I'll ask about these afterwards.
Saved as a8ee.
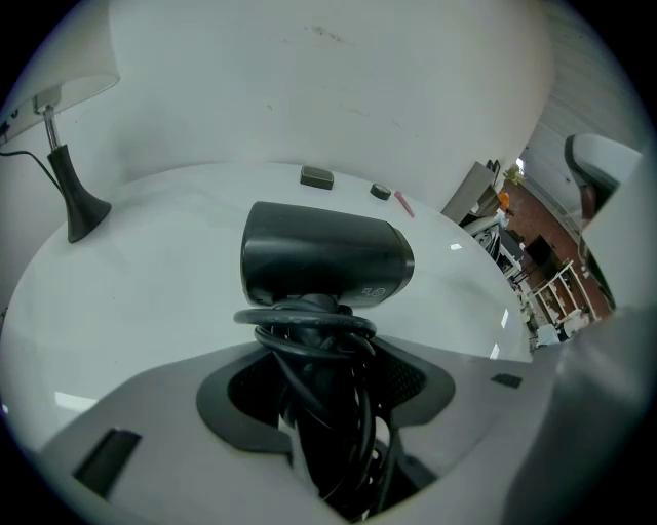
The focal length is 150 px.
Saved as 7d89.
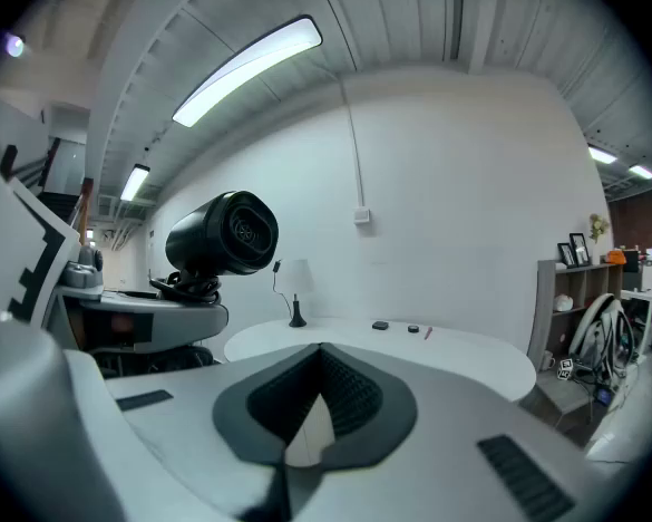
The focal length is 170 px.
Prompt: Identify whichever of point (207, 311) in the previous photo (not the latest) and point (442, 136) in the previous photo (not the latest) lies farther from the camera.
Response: point (442, 136) in the previous photo (not the latest)

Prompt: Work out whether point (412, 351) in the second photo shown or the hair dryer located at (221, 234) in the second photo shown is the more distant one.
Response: point (412, 351) in the second photo shown

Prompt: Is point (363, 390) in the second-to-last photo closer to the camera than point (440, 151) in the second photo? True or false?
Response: true

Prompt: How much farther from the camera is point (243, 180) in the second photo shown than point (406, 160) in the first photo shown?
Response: 84.1 centimetres

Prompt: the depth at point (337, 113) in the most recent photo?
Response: 95.2 centimetres

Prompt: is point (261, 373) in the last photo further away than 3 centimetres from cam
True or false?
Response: true

